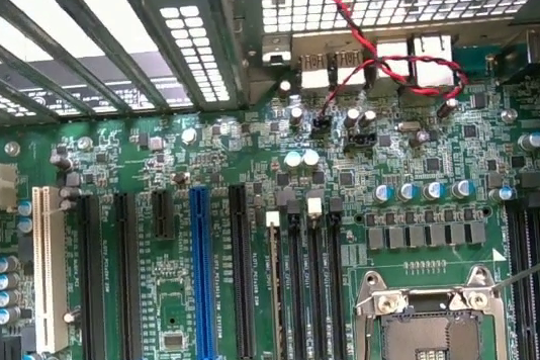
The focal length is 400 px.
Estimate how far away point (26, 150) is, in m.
0.22
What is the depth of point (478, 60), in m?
0.20
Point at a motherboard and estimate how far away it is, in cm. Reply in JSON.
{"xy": [198, 251], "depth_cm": 20.5}
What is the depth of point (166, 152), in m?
0.22
